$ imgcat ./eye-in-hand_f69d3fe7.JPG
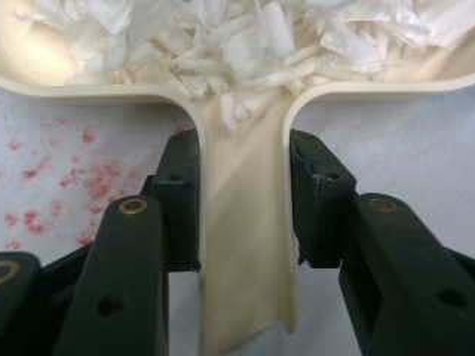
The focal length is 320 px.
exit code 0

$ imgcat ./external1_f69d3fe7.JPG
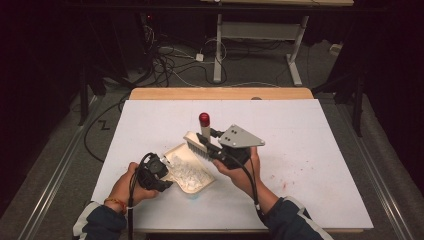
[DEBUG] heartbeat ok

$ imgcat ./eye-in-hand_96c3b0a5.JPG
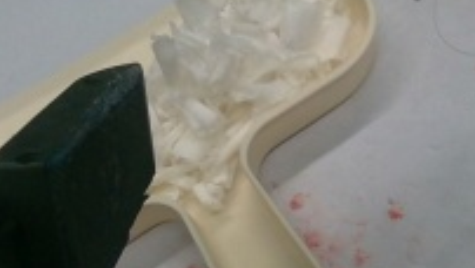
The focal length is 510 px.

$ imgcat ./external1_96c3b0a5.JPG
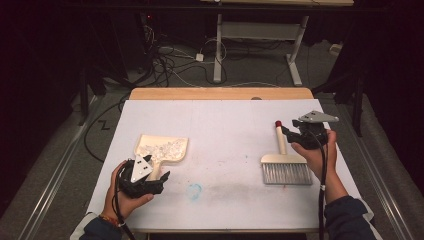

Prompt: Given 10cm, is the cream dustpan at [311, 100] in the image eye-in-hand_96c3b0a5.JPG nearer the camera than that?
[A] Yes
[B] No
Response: [B]

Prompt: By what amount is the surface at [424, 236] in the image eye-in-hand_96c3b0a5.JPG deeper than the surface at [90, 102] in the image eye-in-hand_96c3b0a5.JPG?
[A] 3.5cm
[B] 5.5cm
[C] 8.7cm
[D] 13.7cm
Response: [B]

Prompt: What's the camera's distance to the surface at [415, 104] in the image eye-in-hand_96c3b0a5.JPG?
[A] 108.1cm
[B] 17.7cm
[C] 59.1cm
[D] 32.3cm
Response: [B]

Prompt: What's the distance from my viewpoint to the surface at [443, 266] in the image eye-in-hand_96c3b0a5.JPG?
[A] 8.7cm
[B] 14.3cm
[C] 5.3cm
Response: [B]

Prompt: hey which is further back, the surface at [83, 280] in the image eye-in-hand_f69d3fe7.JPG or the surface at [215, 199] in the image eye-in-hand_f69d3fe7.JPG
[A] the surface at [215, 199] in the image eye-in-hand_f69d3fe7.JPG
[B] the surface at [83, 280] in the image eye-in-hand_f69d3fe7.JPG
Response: [A]

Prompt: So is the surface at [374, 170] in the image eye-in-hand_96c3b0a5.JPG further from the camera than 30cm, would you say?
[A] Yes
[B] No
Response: [B]

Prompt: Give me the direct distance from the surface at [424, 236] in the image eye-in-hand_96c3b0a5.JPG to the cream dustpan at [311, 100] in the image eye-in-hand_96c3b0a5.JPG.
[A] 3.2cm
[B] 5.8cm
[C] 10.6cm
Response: [B]

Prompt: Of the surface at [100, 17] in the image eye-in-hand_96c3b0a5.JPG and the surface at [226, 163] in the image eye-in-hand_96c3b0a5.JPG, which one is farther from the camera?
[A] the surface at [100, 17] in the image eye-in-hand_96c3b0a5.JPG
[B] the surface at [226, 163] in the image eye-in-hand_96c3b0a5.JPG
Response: [A]

